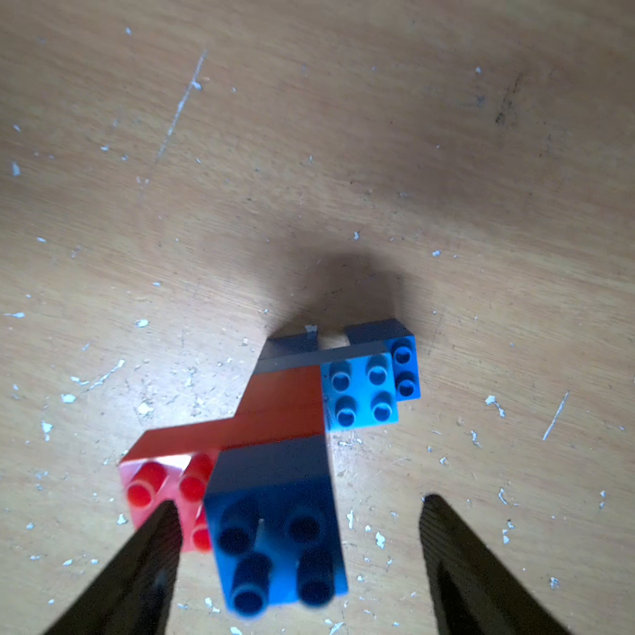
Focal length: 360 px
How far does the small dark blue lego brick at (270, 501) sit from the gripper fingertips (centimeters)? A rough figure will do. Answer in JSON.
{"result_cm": 2}

